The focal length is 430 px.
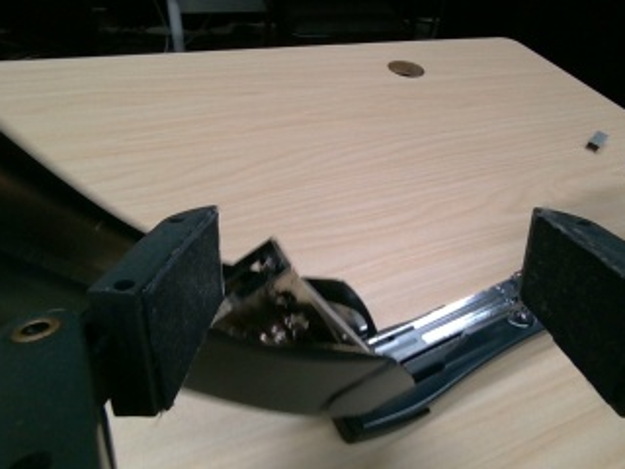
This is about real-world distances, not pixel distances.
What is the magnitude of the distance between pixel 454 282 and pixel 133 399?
10.56 inches

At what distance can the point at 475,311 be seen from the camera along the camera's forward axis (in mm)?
263

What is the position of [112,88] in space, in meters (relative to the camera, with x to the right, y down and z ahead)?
(-0.206, -0.151, 0.453)

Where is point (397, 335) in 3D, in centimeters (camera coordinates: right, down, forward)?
(5.1, 6.0, 24.9)

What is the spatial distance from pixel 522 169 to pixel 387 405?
0.994 feet

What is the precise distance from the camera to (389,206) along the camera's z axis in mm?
360

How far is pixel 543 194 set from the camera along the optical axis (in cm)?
39.0

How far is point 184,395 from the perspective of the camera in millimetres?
238

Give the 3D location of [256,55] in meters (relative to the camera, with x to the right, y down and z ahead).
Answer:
(-0.069, -0.225, 0.539)

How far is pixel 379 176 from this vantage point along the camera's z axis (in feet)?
1.268

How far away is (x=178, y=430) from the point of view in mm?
226

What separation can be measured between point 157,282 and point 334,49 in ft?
1.865

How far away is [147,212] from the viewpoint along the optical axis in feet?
1.094

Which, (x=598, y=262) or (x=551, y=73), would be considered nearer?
(x=598, y=262)

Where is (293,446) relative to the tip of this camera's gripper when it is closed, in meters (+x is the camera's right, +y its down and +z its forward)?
(-0.028, 0.109, 0.112)

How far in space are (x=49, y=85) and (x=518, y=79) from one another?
56.9 cm

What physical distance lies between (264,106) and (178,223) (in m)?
0.387

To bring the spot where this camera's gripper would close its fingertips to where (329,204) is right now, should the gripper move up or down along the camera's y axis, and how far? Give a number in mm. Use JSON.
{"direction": "up", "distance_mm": 27}

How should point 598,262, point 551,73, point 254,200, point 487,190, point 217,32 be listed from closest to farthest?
point 598,262 → point 254,200 → point 487,190 → point 551,73 → point 217,32

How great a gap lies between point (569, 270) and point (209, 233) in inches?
3.08

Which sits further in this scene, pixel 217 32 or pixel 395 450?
pixel 217 32

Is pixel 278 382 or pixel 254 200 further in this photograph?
pixel 254 200

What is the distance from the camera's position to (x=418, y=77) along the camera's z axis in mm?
542

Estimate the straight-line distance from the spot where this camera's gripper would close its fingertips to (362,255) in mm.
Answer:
209

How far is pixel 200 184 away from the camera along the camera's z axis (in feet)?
1.180

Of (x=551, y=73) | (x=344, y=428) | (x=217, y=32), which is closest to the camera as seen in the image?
(x=344, y=428)

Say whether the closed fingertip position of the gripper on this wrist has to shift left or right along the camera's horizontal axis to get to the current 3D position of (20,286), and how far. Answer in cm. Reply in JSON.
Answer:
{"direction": "left", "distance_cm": 7.8}
